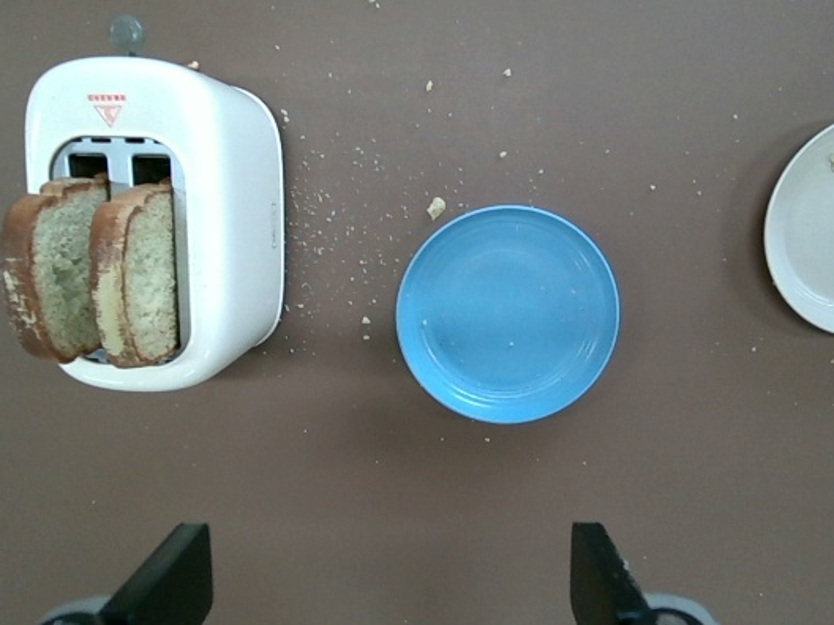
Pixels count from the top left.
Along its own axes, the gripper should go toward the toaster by 6.9 inches left and 6.2 inches up.
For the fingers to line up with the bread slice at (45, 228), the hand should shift 8.1 inches left.
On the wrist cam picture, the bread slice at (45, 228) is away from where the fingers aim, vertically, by 3.5 inches up.
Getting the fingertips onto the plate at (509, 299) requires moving 3.1 inches right, 1.3 inches up and 15.6 inches forward.
